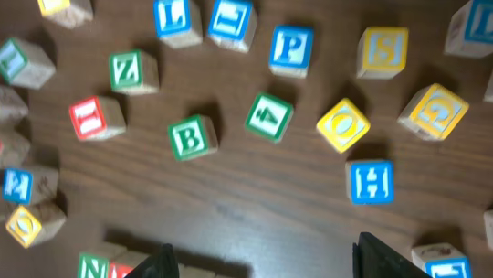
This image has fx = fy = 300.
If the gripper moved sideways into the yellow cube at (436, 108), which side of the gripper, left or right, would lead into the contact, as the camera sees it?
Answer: right
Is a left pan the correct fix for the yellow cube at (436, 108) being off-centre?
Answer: no
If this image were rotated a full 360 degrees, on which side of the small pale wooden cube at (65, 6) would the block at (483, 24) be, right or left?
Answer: right
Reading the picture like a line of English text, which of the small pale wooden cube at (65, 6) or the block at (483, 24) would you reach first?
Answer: the small pale wooden cube
